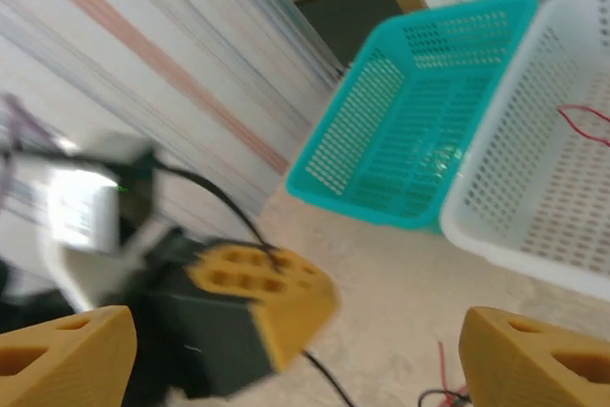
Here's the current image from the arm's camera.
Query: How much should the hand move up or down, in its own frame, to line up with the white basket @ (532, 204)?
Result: Down by 153 millimetres
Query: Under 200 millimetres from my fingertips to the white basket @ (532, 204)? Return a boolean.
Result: False
